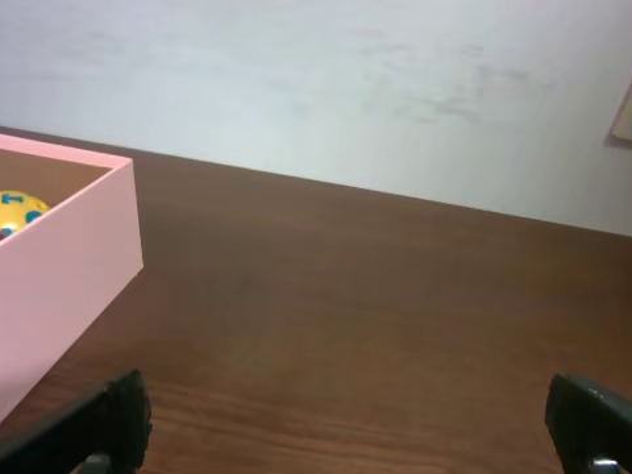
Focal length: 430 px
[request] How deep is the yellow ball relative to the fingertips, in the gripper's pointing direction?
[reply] 21 cm
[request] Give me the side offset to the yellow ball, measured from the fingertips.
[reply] left: 26 cm
